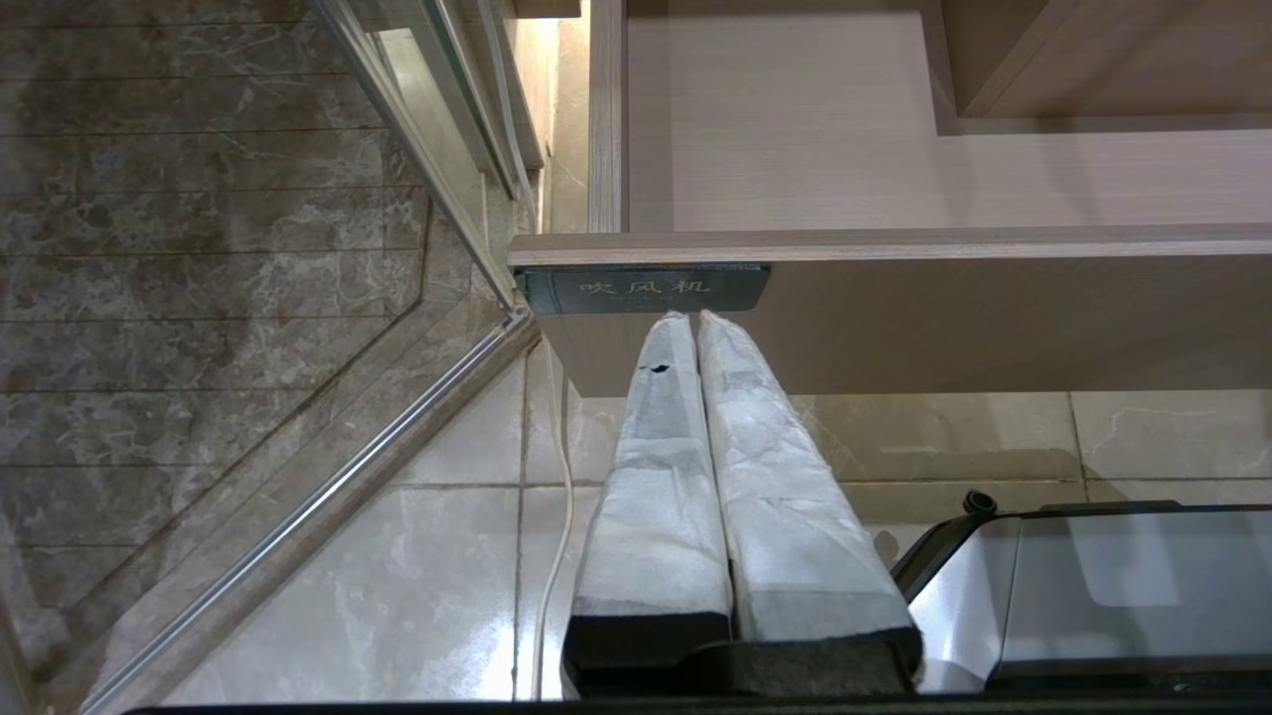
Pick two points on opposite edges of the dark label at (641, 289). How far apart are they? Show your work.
Actual size: about 8.3 cm
Edges: (526, 292), (765, 286)
Apparent size = sqrt((765 - 526)^2 + (292 - 286)^2) = 239 px
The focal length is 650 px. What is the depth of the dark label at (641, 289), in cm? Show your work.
Distance = focal length * actual size / apparent size = 650 * 8.3 / 239 = 22.6 cm
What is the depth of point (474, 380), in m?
0.526
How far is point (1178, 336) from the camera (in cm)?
28.9
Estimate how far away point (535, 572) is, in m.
0.506
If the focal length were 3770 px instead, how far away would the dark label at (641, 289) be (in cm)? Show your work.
Distance = focal length * actual size / apparent size = 3770 * 8.3 / 239 = 130.9 cm
